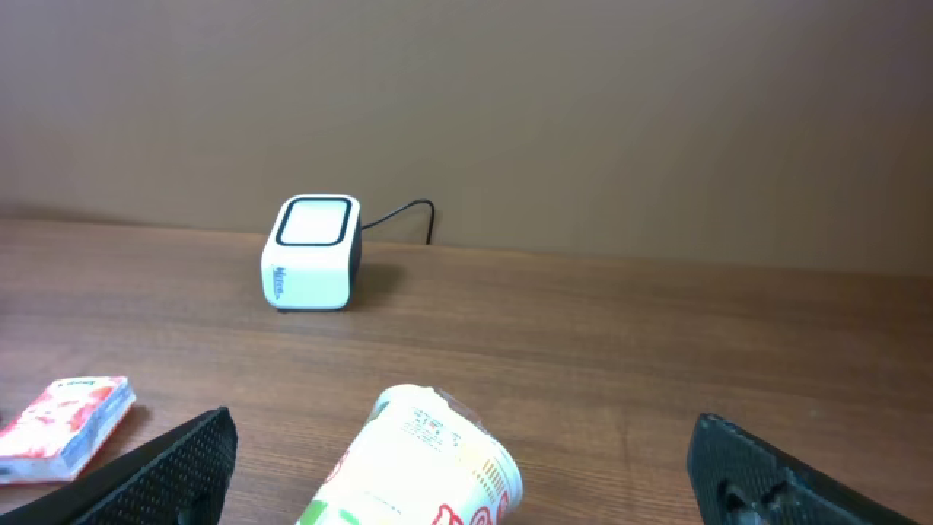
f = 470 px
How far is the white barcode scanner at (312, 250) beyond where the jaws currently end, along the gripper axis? 0.372m
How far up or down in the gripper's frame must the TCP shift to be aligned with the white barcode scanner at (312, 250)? down: 0.119m
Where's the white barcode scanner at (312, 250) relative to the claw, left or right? left
